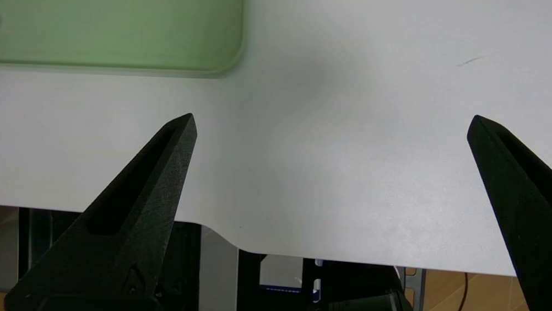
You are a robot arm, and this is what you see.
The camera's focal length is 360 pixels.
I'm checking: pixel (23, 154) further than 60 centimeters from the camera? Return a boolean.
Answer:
false
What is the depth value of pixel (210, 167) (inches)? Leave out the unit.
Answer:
13.7
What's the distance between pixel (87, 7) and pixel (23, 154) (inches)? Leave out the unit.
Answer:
6.4
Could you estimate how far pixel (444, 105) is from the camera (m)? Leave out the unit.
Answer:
0.303
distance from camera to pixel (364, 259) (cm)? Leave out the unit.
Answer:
33.0
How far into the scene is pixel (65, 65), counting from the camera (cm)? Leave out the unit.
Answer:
36.2
